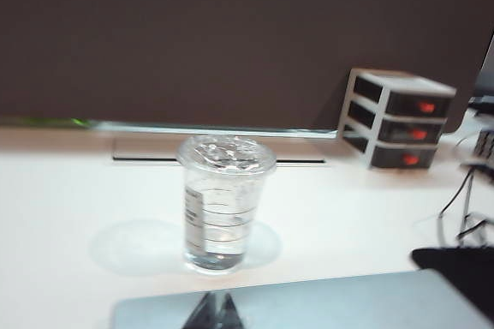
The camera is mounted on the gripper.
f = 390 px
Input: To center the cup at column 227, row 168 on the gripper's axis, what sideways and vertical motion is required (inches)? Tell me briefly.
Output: It's 0.7 inches to the left and 3.9 inches down.
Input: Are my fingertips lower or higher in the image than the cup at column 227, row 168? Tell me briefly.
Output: The fingertips are lower in the image.
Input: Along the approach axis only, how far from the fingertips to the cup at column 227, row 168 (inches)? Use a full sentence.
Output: To be level with the cup at column 227, row 168, the gripper must still advance 9.0 inches.
